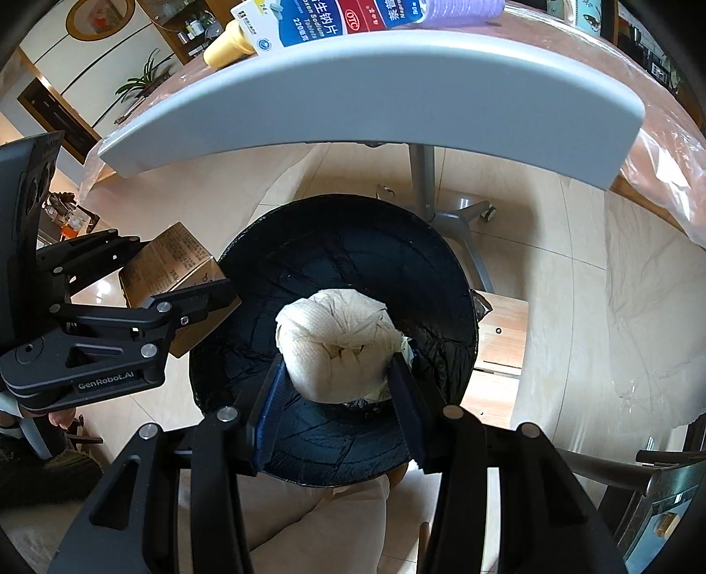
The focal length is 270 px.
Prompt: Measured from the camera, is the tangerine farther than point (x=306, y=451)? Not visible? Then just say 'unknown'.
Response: unknown

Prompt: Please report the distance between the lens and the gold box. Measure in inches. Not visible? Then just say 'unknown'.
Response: around 5.2 inches

